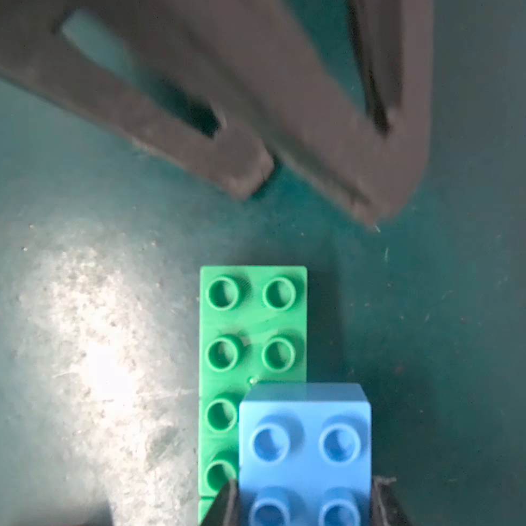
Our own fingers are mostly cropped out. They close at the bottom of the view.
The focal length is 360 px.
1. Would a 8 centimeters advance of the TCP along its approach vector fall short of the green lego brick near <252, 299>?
nope
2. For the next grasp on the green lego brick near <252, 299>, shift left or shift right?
left
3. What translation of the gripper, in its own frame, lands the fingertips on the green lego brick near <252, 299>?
left: 16 millimeters, up: 39 millimeters, forward: 36 millimeters
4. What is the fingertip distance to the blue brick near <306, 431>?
about 27 millimeters
